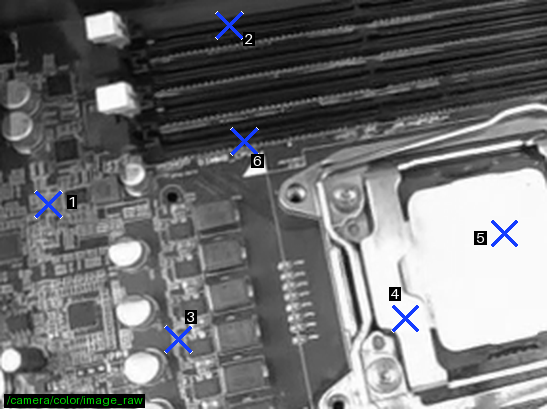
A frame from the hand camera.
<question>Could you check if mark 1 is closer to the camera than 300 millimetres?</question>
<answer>Yes</answer>
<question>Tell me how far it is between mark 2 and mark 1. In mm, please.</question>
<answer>68</answer>
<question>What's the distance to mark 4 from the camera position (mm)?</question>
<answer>191</answer>
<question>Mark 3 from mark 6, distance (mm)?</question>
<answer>55</answer>
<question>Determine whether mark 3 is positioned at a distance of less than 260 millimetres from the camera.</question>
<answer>Yes</answer>
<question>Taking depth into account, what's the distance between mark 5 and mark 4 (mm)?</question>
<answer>34</answer>
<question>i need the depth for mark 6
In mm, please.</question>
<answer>208</answer>
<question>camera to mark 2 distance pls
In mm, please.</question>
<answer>213</answer>
